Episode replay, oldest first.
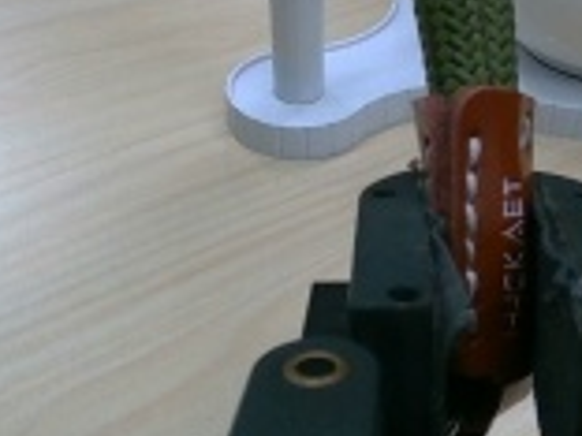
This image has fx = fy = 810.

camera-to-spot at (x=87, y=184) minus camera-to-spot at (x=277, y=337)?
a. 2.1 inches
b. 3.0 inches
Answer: a
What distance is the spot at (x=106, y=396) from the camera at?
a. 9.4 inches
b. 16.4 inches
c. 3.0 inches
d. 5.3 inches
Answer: a
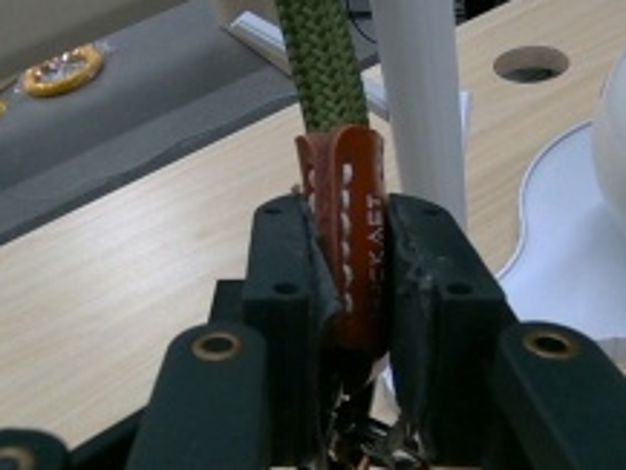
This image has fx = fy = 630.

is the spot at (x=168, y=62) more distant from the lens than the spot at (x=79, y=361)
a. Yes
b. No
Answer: a
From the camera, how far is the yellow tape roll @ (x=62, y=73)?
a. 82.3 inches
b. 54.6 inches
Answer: a
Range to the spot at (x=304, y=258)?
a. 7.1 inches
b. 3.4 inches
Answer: b
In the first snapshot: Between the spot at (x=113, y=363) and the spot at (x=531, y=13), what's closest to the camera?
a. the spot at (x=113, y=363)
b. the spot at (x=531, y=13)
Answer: a
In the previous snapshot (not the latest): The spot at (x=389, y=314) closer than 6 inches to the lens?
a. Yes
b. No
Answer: a
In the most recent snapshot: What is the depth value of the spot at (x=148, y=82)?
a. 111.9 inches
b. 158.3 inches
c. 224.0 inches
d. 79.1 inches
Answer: d
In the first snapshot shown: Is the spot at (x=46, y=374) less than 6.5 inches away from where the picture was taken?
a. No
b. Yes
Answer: a
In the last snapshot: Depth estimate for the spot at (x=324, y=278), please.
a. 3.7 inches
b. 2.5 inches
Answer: a
